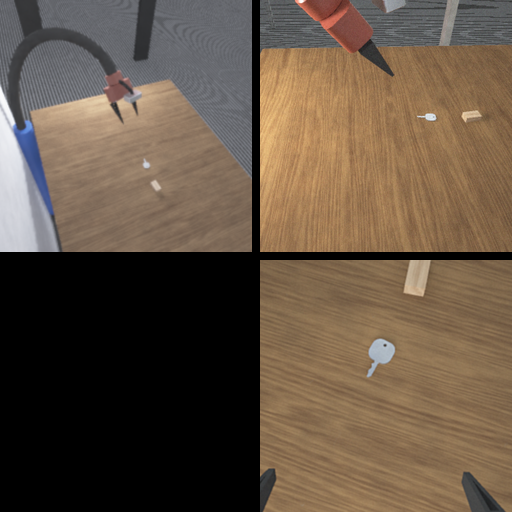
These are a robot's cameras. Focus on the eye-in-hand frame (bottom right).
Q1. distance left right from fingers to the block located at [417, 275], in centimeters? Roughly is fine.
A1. Best guess: 5 cm right.

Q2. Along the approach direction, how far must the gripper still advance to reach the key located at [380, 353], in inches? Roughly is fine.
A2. 9 in.

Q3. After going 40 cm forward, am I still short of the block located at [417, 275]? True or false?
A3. False.

